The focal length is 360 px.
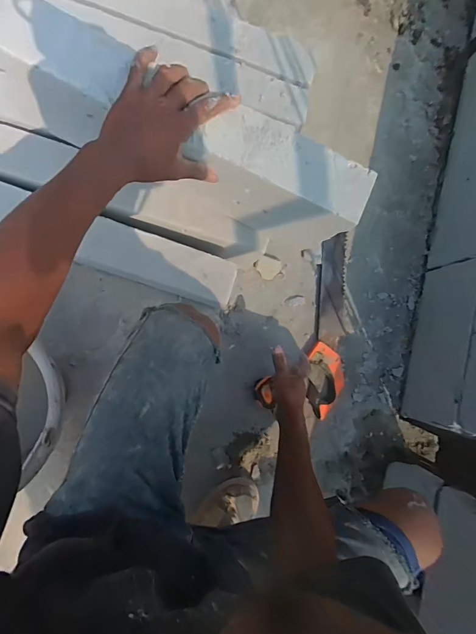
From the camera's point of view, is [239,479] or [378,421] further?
[378,421]

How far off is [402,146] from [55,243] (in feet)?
3.138

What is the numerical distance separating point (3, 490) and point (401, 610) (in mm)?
382

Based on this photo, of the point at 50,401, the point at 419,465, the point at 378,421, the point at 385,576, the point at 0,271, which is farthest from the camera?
the point at 378,421

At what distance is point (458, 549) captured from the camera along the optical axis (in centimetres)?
64.5

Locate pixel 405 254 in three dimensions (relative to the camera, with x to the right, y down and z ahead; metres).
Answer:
(0.442, -0.165, 0.964)

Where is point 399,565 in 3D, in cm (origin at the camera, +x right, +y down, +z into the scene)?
(21.5, 33.2, 48.6)

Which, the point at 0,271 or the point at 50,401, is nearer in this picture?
the point at 0,271

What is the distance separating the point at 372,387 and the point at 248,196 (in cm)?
61.8

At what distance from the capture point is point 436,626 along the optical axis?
69.4cm

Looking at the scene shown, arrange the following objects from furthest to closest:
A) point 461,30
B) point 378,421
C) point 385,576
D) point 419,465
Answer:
point 461,30
point 378,421
point 419,465
point 385,576

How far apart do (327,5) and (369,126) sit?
33.5 centimetres

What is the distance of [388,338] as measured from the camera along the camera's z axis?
920 mm

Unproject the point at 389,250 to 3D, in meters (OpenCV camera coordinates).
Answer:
(0.393, -0.172, 0.947)

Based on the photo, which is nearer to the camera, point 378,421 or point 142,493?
point 142,493

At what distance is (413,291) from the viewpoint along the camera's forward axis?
95.5 cm

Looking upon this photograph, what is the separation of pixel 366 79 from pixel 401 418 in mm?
883

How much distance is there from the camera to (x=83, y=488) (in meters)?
0.466

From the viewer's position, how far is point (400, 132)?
968 mm

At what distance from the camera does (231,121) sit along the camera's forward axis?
43.2 centimetres

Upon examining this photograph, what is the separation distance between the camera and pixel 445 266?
0.891 m

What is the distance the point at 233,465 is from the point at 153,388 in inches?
17.95

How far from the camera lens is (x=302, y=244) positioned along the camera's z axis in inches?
34.42
